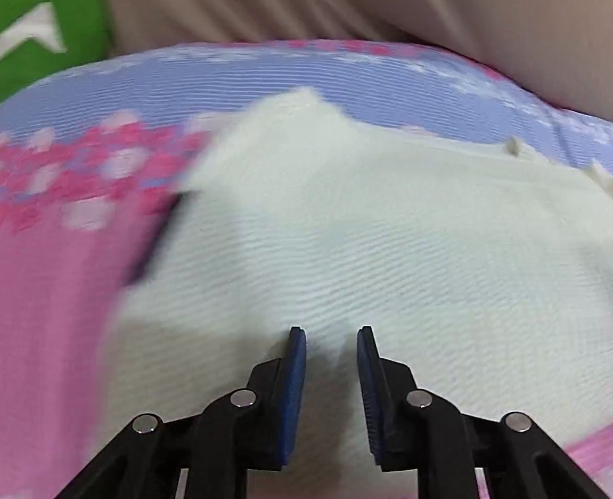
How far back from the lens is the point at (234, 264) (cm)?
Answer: Looks like 12.7 cm.
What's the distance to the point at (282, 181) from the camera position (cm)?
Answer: Approximately 16.8 cm.
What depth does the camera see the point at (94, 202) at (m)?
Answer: It's 0.193 m away.
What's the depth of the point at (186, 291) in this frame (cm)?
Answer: I'd estimate 11.8 cm.
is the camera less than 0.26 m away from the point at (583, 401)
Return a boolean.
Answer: true
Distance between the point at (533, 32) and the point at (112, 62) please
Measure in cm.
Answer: roughly 60.2 cm
